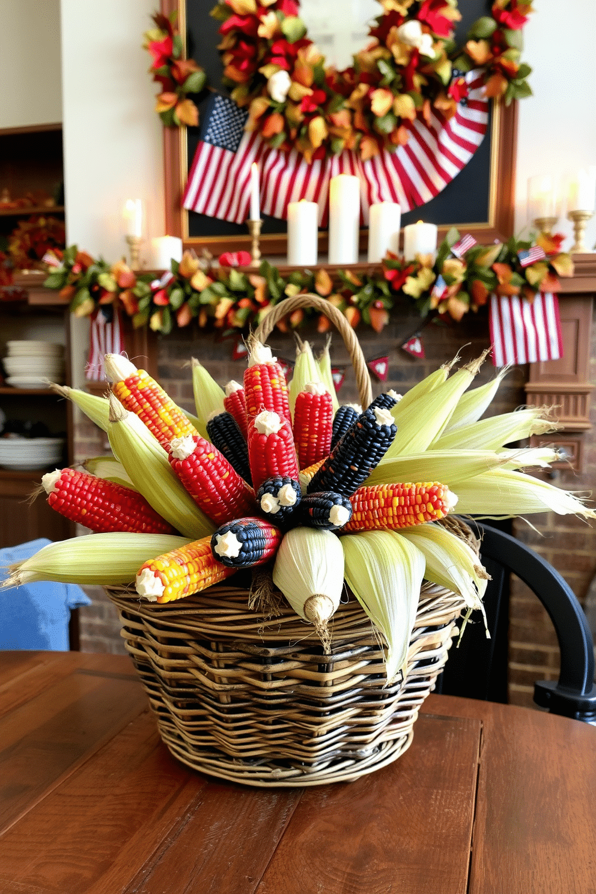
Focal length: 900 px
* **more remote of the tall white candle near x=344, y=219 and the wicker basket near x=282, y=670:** the tall white candle
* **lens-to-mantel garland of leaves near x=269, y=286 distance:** 258 centimeters
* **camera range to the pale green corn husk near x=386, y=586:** 77 centimeters
